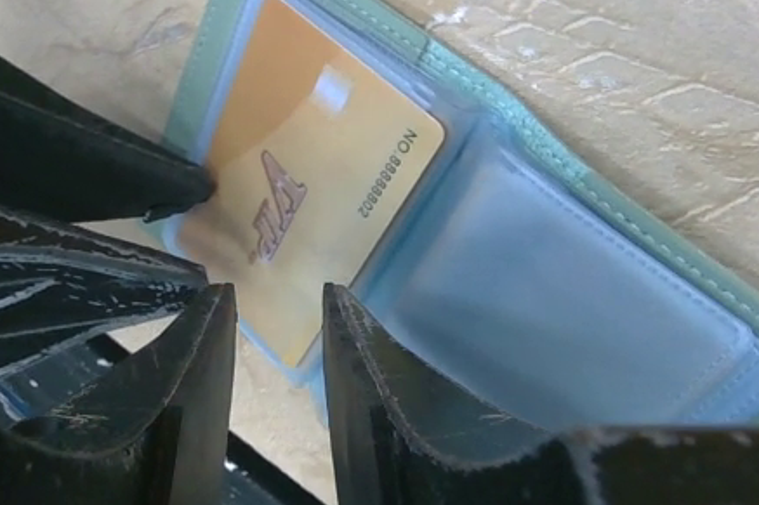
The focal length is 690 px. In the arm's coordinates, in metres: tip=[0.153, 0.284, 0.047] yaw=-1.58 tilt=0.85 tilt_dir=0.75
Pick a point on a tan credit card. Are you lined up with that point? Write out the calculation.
Tan credit card: at (320, 155)
Going straight down, the gripper lands at: (347, 262)
Error right in the image ≈ -0.008 m
Error up in the image ≈ 0.027 m
Image right, in the arm's axes = (cos(yaw), sin(yaw)) = (cos(-1.58), sin(-1.58)) = (-0.009, -1.000)
Image up, in the arm's axes = (-sin(yaw), cos(yaw)) = (1.000, -0.009)
Move = error right · image right + error up · image up = -0.008 · (-0.009, -1.000) + 0.027 · (1.000, -0.009) = (0.027, 0.008) m
Goal = tip + move = (0.153, 0.284) + (0.027, 0.008) = (0.180, 0.292) m
Distance to move = √(0.027² + 0.008²) = 0.028 m
Lined up (within 0.02 m)? 0.028 ≥ 0.02, so no
